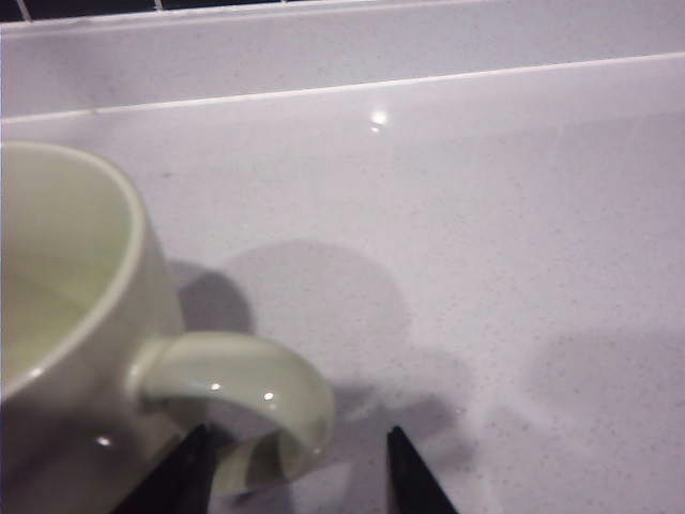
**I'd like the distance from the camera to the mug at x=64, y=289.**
15.0cm

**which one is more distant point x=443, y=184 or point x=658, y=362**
Point x=443, y=184

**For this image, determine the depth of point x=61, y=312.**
15.6cm

